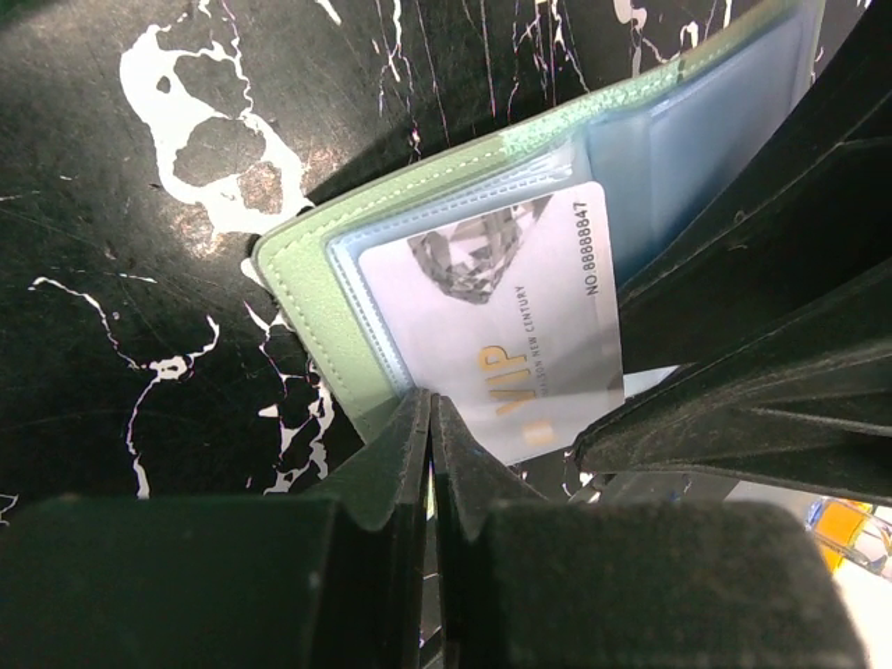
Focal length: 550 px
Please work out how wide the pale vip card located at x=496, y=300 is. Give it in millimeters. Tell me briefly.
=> The pale vip card located at x=496, y=300: about 55 millimetres.
